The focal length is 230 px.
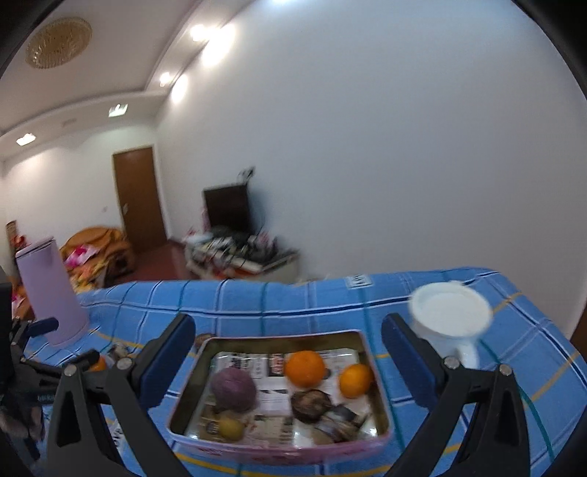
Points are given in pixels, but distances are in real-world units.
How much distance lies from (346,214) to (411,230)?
407 millimetres

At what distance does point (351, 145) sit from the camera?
3.641 feet

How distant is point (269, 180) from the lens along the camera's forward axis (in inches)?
65.61

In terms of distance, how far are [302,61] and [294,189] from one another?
0.924 meters

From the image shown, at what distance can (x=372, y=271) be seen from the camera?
1274 mm

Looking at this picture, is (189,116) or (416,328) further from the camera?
(189,116)

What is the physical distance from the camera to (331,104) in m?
1.088

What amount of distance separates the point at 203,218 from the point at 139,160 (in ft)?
8.302

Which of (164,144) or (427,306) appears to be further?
(164,144)

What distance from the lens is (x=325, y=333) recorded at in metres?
0.264

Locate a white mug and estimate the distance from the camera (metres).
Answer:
[449,316], 0.183 metres

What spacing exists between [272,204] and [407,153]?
1.078 m

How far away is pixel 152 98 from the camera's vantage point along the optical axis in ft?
8.876

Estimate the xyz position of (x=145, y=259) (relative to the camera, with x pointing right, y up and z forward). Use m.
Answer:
(-2.481, -0.148, 3.406)

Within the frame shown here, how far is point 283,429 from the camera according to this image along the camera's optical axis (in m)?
0.180

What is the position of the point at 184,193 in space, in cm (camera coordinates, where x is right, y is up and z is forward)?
(-149.7, 85.8, 299.9)

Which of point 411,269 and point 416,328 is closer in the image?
point 416,328

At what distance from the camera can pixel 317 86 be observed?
3.594 feet
